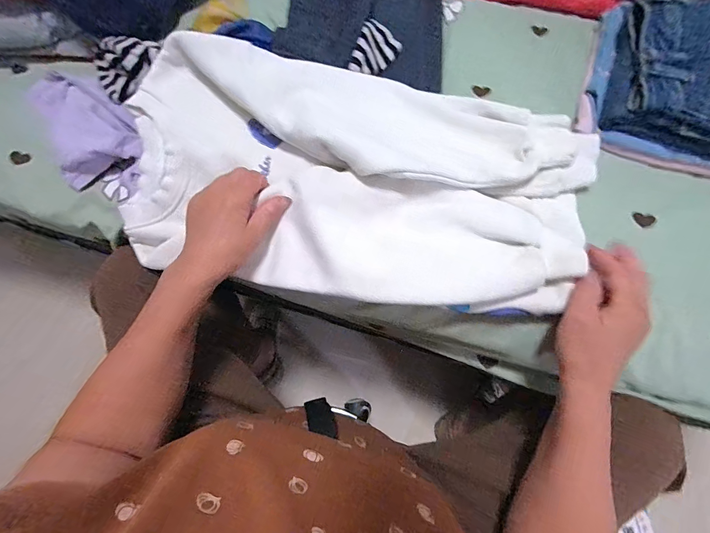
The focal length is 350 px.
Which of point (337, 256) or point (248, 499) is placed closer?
point (248, 499)

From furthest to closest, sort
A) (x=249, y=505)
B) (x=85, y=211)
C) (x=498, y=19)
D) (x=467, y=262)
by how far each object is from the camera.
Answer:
(x=498, y=19) → (x=85, y=211) → (x=467, y=262) → (x=249, y=505)

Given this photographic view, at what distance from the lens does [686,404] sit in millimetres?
374

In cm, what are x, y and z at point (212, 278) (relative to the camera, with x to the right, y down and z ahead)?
(-14.6, 1.2, 35.5)

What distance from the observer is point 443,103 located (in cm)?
43.0

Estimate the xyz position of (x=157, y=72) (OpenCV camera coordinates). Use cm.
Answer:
(-23.6, -23.1, 41.2)

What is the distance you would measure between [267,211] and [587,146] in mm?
381

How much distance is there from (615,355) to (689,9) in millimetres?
427

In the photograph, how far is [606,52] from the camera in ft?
1.556

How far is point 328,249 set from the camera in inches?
15.00

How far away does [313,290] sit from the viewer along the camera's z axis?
0.385 m

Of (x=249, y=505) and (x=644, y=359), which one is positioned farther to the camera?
(x=644, y=359)

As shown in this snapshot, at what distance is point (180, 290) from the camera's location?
346mm

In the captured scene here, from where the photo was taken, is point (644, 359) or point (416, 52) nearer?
point (644, 359)

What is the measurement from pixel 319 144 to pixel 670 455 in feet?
1.641

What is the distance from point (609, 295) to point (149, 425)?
1.544ft

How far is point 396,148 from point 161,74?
0.294m

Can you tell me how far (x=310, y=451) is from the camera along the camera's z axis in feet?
1.009

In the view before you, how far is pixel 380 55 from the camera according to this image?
0.489 metres

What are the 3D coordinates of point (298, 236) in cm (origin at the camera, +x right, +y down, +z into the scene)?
(-6.4, -3.4, 39.0)

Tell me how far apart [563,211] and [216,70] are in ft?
1.450

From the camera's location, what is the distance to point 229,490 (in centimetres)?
25.3

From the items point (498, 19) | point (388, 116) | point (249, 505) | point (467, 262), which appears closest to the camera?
point (249, 505)
